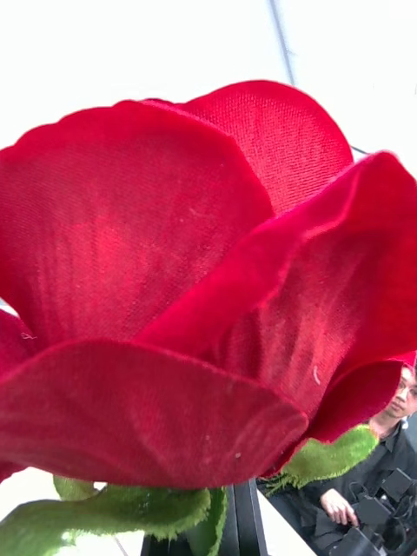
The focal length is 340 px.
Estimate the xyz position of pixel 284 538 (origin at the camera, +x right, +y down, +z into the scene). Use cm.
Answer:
(15.0, 50.0, 64.6)

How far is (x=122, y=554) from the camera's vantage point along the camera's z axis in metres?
0.498

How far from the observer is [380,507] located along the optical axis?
74.6 centimetres

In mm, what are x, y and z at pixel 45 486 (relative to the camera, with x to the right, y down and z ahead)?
(-245, 318, 514)

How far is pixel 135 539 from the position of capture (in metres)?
0.494

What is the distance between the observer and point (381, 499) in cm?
76.6

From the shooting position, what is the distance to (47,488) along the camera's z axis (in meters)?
0.510

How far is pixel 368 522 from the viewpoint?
75.0 cm

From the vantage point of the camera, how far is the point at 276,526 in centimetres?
65.6

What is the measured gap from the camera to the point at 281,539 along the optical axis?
64.7cm

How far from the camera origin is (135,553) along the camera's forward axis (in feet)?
1.583

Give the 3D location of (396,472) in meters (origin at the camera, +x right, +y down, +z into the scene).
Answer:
(0.433, 0.443, 0.768)
